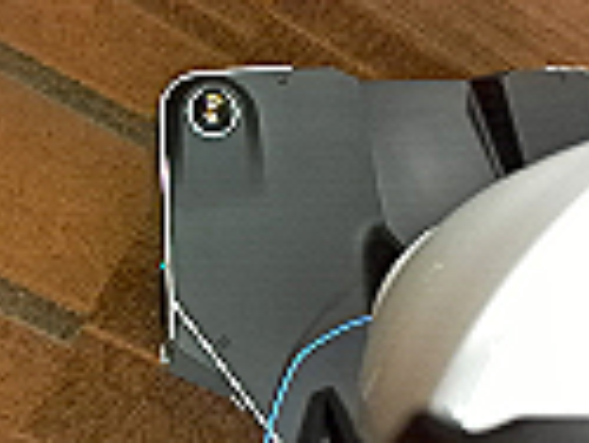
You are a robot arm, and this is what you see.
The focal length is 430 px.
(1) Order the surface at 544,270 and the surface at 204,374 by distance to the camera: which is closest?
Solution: the surface at 544,270
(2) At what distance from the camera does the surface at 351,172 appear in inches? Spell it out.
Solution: eighteen inches
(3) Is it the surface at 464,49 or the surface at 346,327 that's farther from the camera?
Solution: the surface at 464,49
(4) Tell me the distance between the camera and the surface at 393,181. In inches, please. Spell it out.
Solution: nineteen inches
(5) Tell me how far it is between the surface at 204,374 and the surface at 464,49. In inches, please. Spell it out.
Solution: thirty-one inches
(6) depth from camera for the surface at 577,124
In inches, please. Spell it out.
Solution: twenty-two inches
